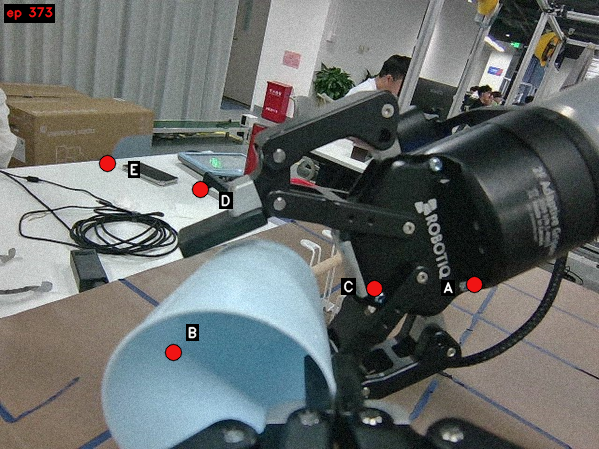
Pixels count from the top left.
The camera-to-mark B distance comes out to 171 mm.
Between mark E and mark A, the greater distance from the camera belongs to mark E.
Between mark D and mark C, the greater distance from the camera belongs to mark D.
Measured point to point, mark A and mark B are 137 mm apart.
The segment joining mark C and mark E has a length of 1345 mm.
